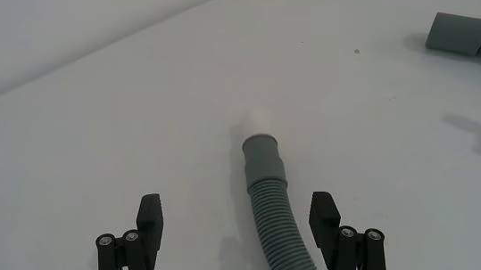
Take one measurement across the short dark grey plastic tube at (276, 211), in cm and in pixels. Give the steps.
Actual size ~ 2.2 cm
Opposite edges: (255, 218), (290, 207)
Apparent size = sqrt((290 - 255)**2 + (218 - 207)**2) = 37 px
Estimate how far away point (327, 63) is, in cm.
33.2
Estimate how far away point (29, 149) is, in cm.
33.7
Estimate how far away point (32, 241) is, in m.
0.275
